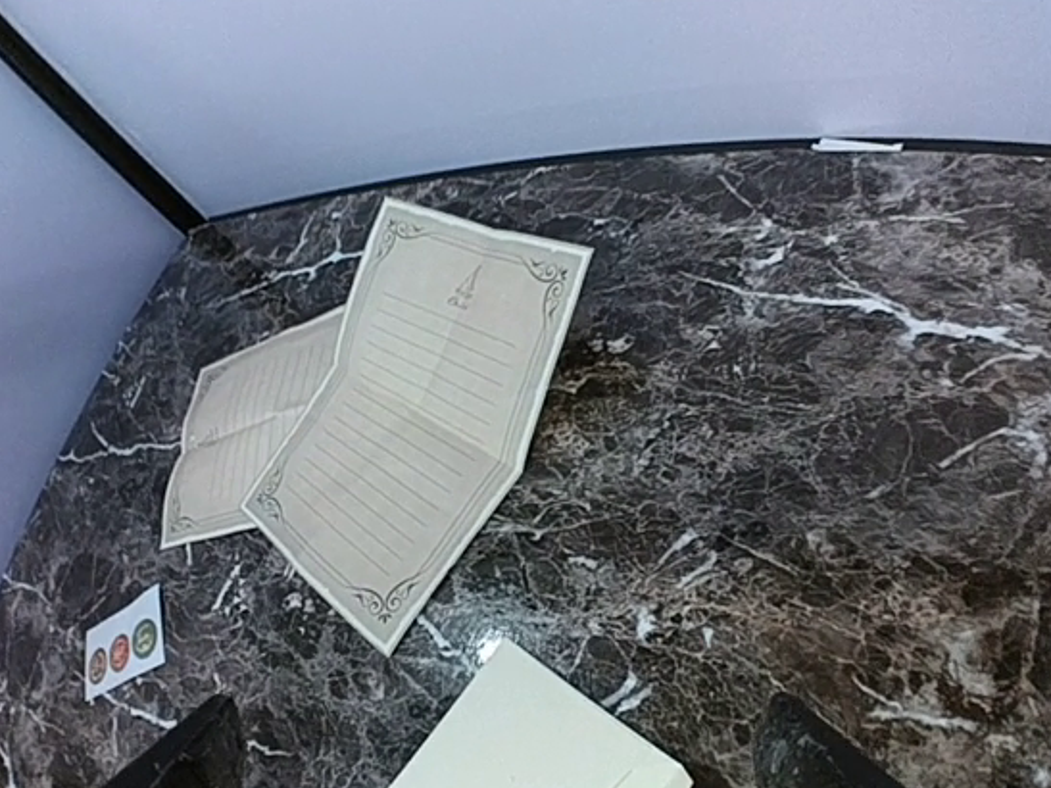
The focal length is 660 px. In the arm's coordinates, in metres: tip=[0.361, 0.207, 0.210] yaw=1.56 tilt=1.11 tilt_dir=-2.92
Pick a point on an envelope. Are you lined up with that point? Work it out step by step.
Envelope: pixel (525, 775)
Where the gripper would land if it went straight down: (699, 769)
Error right in the picture: about -0.081 m
Error up in the picture: about 0.004 m
Picture right, in the arm's axes = (cos(yaw), sin(yaw)) = (cos(1.56), sin(1.56)) = (0.011, 1.000)
Picture up, in the arm's axes = (-sin(yaw), cos(yaw)) = (-1.000, 0.011)
Move = error right * picture right + error up * picture up = -0.081 * (0.011, 1.000) + 0.004 * (-1.000, 0.011) = (-0.005, -0.081) m
Target = tip + move = (0.361, 0.207) + (-0.005, -0.081) = (0.356, 0.126) m
Length of the move = sqrt((-0.005)^2 + (-0.081)^2) = 0.081 m
Lined up (within 0.02 m)? 0.081 >= 0.02, so no
